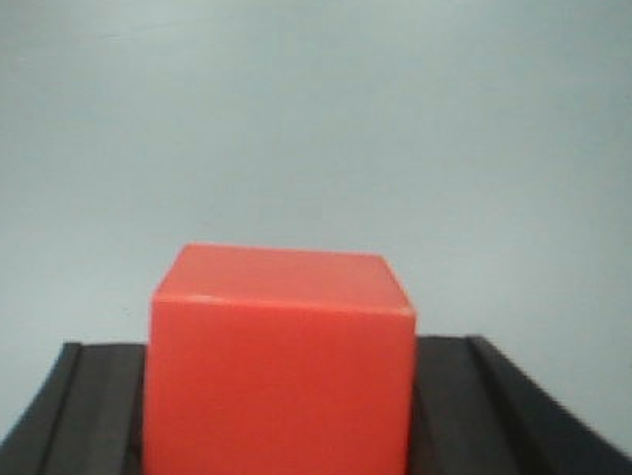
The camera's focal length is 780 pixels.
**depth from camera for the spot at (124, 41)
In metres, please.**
1.95

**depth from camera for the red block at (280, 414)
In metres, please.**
0.11

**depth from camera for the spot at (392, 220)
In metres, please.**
1.42

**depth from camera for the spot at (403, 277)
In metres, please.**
1.26

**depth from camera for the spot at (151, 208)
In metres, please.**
1.53

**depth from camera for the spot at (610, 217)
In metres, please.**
1.33

